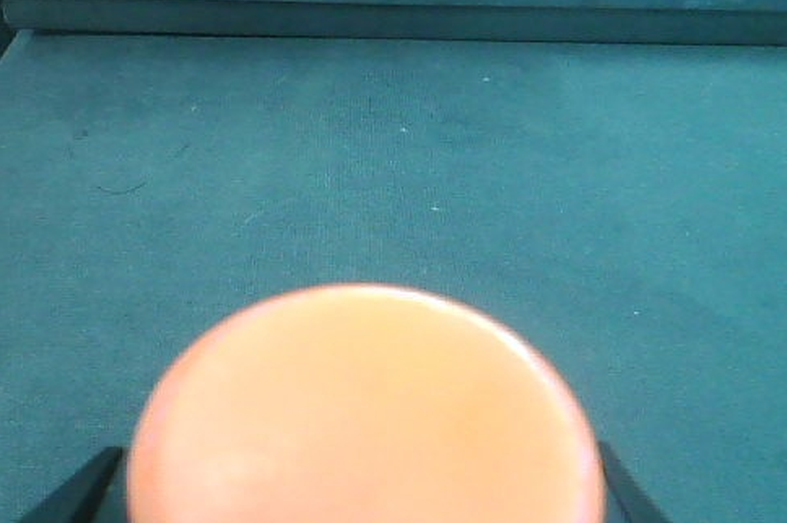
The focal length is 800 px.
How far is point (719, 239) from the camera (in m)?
0.618
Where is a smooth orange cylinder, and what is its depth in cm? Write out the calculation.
Location: (366, 478)
Edges: (129, 488), (602, 488)
Span in the image = 602 − 129 = 473 px
Actual span ≈ 4.7 cm
Depth = focal length × actual span / span in the image = 800 × 4.7 / 473 = 7.9 cm
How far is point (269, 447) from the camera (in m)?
0.081
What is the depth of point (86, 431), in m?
0.476
